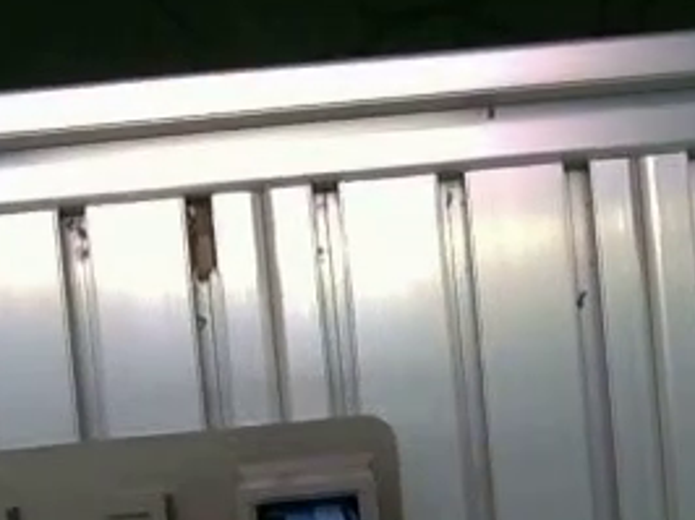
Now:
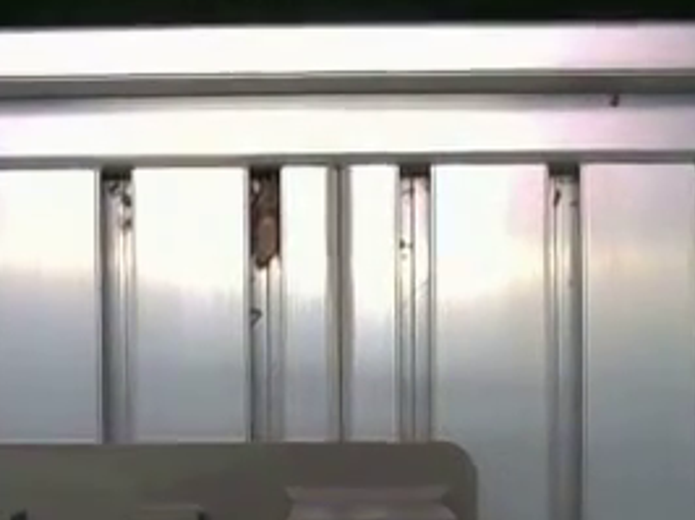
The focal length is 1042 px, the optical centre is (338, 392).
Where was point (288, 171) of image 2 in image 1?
[218, 197]
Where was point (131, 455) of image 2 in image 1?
[104, 450]
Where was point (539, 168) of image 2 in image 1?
[430, 177]
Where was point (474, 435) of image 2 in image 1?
[393, 407]
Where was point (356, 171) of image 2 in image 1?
[275, 192]
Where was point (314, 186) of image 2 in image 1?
[241, 208]
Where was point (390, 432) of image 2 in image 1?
[323, 411]
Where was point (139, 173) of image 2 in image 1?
[91, 210]
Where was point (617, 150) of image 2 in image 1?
[494, 156]
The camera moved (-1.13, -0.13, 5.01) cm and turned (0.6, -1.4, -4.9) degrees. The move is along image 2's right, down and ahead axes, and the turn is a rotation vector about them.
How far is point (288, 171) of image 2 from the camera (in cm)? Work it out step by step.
Same point in image 1: (218, 197)
Lens distortion: small
Corrected for the turn = (218, 197) rotated by (-0.6, 1.4, 4.9) degrees = (260, 200)
Shift in y = 200 − 171 = 29 px
Pixels from centre = 200 − 392 = -192 px
Depth = (focal length × move down − pixels from centre × move ahead) / shift = (1042 × (-0.13) − (-192) × 5.01) / 29 = (-135.46 − (-961.92)) / 29 = 826.46 / 29 = 28.5 cm
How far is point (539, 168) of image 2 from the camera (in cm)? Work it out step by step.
Same point in image 1: (430, 177)
Lens distortion: small
Corrected for the turn = (430, 177) rotated by (-0.6, 1.4, 4.9) degrees = (473, 198)
Shift in x = 473 − 539 = -66 px
Pixels from centre = 473 − 338 = 135 px
Depth = (focal length × move right − pixels from centre × move ahead) / shift = (1042 × (-1.13) − 135 × 5.01) / (-66) = (-1177.46 − 676.35) / (-66) = -1853.81 / (-66) = 28.1 cm
